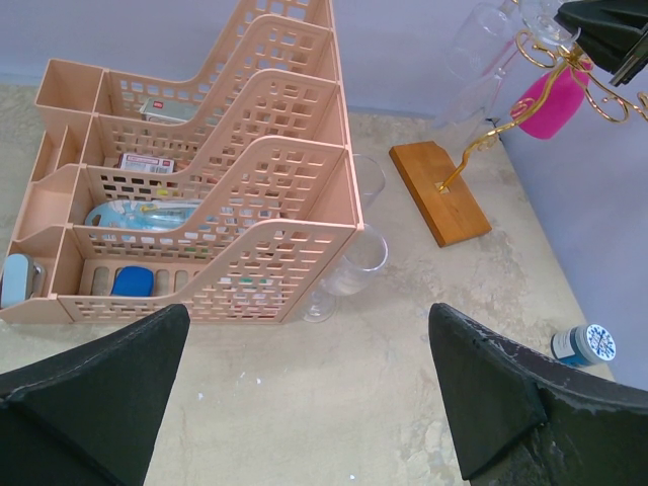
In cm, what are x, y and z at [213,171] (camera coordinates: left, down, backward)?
(14.3, -9.2, -48.5)

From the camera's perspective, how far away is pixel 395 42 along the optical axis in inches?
27.20

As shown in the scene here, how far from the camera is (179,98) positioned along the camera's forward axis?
1.883ft

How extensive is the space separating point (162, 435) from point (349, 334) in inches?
10.50

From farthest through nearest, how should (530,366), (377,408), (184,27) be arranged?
(184,27) → (377,408) → (530,366)

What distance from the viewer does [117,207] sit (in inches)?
19.95

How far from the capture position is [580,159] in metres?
0.765

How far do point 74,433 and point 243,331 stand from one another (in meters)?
0.448

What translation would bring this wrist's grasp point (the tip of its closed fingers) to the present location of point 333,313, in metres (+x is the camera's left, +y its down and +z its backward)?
(-0.015, 0.072, -0.425)

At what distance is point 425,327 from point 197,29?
0.575m

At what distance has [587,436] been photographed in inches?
2.35

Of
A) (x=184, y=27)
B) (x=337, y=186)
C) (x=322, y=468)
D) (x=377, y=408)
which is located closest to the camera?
(x=337, y=186)

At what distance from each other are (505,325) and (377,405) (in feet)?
0.932

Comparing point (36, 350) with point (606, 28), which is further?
point (36, 350)

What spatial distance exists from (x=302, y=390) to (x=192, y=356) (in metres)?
0.145

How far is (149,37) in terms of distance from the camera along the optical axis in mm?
587

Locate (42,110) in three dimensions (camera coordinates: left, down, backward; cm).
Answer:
(35.2, -16.6, -47.8)

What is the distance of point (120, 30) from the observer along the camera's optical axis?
1.865 ft

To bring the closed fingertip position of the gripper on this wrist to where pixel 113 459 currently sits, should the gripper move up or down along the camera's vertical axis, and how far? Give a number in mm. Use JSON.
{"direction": "down", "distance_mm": 27}

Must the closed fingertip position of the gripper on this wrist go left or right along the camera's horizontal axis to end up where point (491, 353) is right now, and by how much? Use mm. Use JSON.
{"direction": "right", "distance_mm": 47}

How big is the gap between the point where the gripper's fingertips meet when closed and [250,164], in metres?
0.236

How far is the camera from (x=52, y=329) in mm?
448

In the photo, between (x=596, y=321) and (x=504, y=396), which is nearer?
(x=504, y=396)

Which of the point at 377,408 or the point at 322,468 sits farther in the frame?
the point at 377,408

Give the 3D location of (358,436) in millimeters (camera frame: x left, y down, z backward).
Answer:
(-39, 247, -508)

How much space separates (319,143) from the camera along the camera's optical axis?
33.9 cm

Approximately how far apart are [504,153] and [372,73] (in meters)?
0.366
